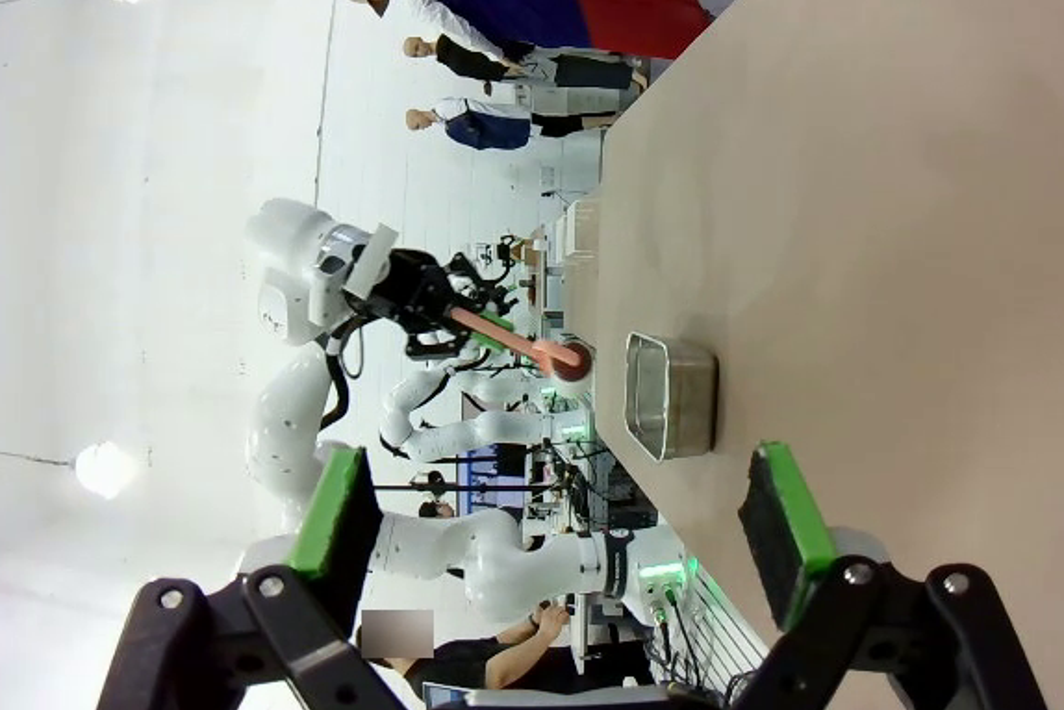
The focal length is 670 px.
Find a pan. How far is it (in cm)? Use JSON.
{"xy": [671, 397], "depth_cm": 64.2}
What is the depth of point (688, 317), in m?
0.77
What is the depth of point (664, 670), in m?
1.16
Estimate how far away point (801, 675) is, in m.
0.08
